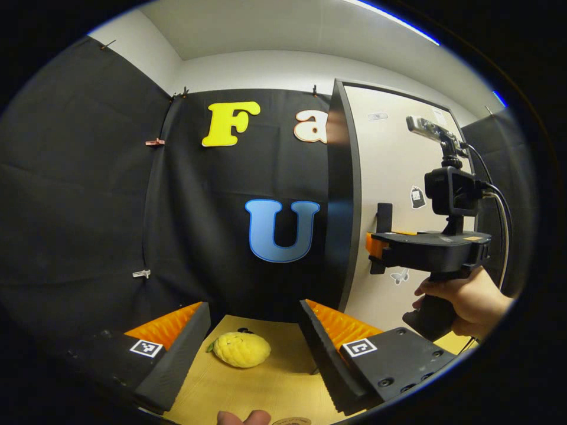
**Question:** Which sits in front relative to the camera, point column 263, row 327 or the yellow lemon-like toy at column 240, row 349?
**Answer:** The yellow lemon-like toy at column 240, row 349, I think.

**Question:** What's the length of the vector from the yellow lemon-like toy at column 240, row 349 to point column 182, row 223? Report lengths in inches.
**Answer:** Roughly 25.6 in.

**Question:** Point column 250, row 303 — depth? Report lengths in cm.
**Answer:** The camera is 78.4 cm from point column 250, row 303.

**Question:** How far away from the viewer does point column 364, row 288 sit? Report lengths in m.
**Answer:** Point column 364, row 288 sits about 0.323 m away.

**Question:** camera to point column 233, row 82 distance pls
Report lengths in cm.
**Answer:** The camera is 86.2 cm from point column 233, row 82.

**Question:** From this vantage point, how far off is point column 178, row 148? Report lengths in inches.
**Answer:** It's about 30.9 in away.

